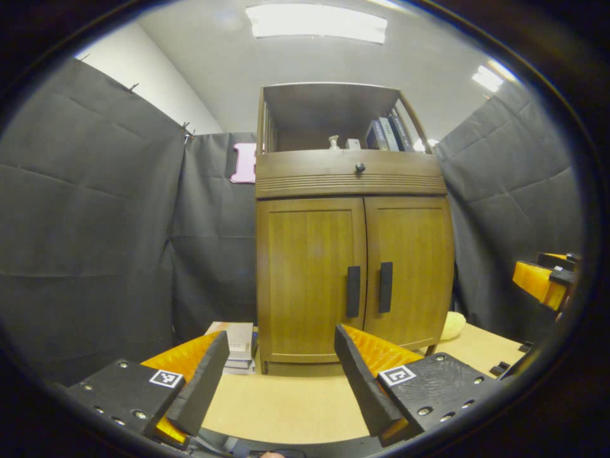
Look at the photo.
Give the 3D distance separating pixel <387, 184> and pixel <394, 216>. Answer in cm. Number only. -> 9.8
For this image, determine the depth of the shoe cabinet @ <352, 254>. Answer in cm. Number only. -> 51.0
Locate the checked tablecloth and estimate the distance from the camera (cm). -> Not in frame
